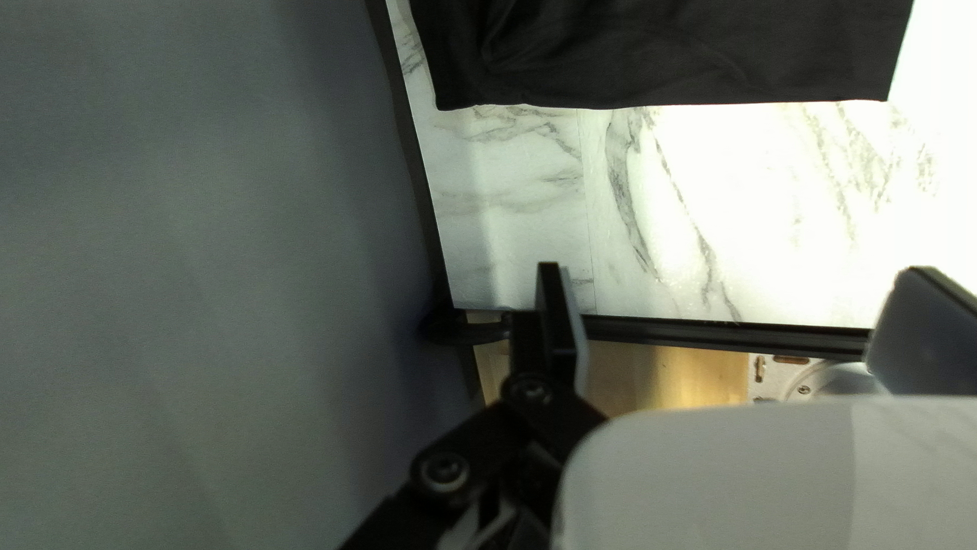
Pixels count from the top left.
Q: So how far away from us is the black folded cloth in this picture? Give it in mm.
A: 425
